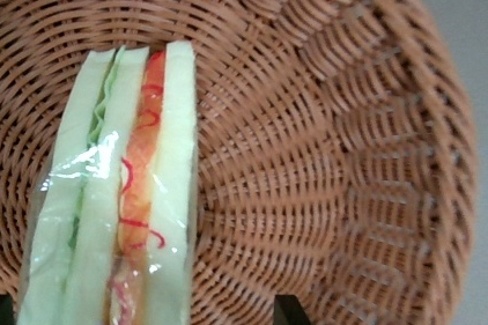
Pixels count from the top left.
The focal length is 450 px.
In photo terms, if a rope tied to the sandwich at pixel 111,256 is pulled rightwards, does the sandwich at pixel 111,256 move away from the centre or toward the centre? Toward the centre.
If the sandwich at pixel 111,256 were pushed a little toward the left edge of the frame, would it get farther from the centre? Yes.
